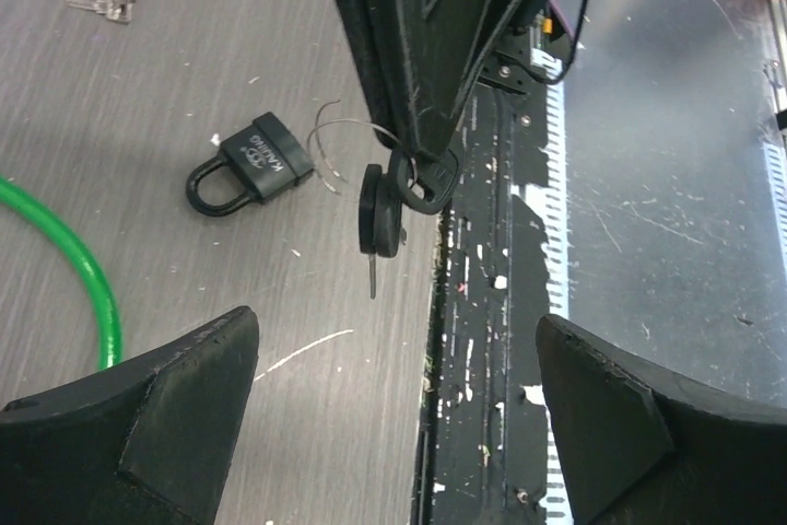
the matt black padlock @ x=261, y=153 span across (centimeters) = 5.3
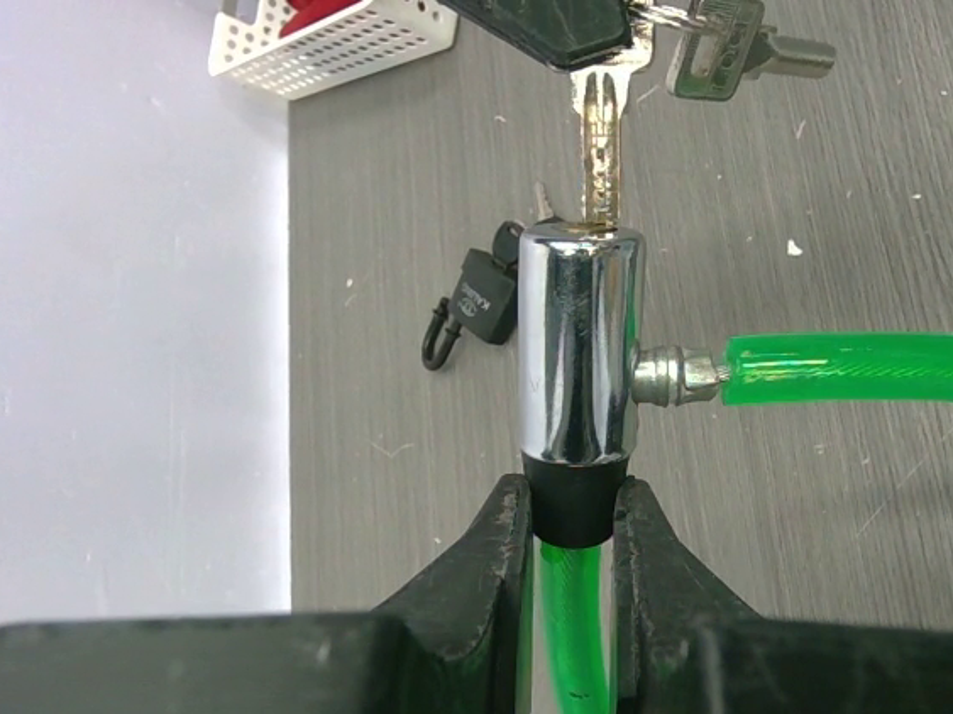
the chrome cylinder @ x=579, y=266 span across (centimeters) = 2.0
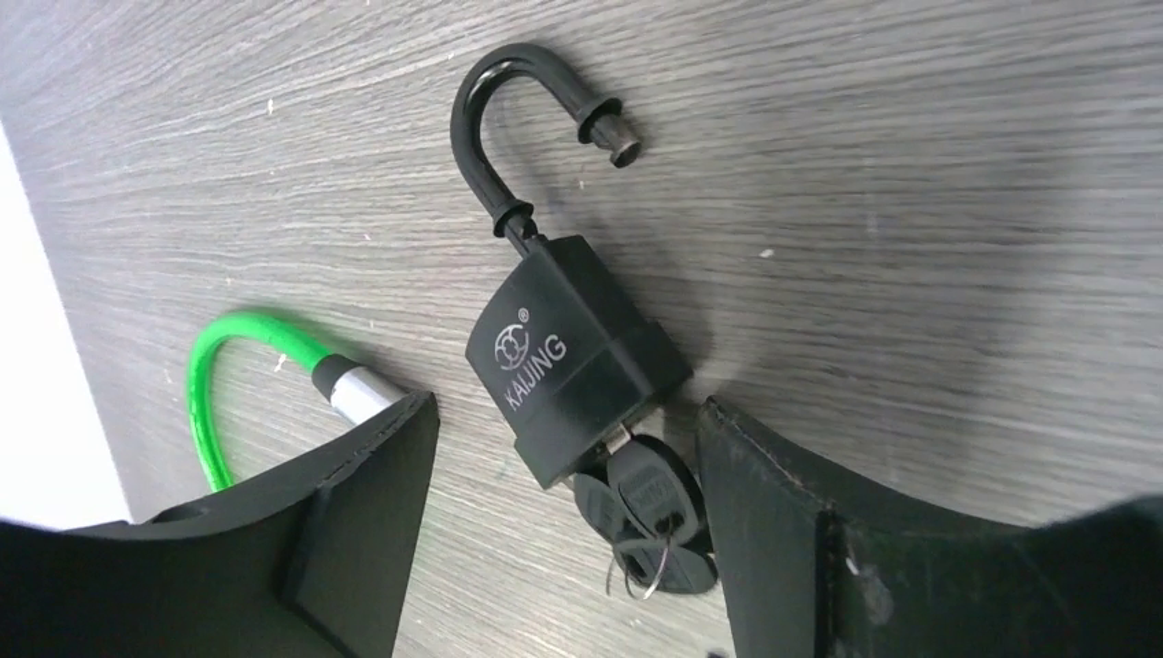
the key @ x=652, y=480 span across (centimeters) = 2.7
